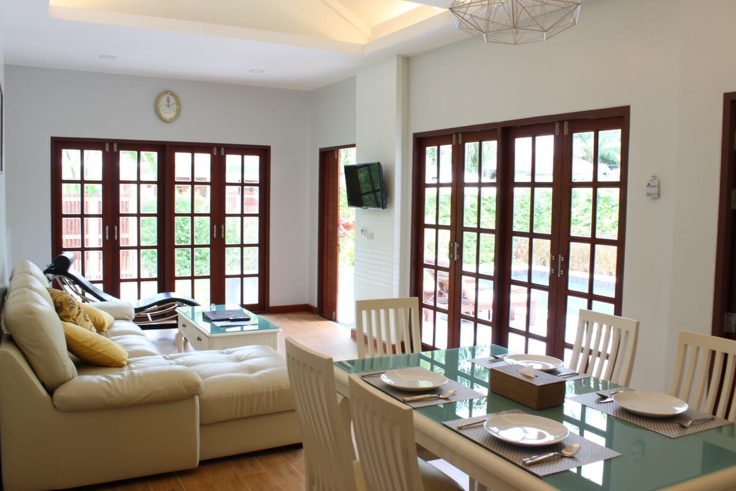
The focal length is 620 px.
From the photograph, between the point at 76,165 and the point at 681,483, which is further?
the point at 76,165

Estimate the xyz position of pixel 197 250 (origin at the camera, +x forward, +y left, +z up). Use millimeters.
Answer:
(7162, 1975, -63)

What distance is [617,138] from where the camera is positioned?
3.81 m

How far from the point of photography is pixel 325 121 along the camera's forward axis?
7252 mm

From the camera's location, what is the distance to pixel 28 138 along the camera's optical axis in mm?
6241

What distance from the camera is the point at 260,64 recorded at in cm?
610

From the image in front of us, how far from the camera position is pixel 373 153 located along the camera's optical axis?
5.94 meters

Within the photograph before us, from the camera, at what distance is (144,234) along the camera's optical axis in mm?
6928

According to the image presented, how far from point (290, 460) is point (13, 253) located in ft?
14.4

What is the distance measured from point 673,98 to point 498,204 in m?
1.54

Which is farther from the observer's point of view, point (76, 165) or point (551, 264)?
point (76, 165)

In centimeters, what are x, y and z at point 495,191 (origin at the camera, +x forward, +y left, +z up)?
(478, -98, 41)

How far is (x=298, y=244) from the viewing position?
7719 mm

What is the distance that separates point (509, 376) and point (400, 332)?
1.11 metres

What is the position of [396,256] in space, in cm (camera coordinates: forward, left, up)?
(569, -26, -10)

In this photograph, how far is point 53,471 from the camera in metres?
2.91

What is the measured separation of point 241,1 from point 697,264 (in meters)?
4.13

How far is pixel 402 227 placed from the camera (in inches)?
224

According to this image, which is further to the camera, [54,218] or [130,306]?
[54,218]

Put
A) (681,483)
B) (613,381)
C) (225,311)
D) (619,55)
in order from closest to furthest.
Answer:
1. (681,483)
2. (613,381)
3. (619,55)
4. (225,311)

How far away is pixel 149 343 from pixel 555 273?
2.80 meters

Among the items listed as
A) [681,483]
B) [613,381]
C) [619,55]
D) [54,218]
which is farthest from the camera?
[54,218]

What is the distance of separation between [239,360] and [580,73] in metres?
2.81
